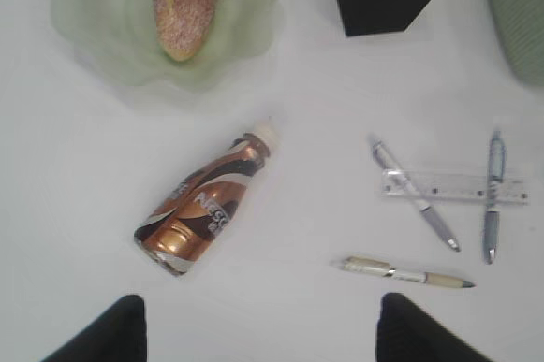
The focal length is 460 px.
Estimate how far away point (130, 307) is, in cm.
10.8
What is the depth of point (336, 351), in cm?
44.5
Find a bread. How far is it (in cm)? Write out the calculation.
Location: (183, 17)
Opposite edges: (156, 28), (209, 28)
Size in pixels = 209 - 156 = 53 px
True size ~ 4.9 cm
Distance from the camera = focal length * true size / size in pixels = 460 * 4.9 / 53 = 42.5 cm
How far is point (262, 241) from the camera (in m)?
0.454
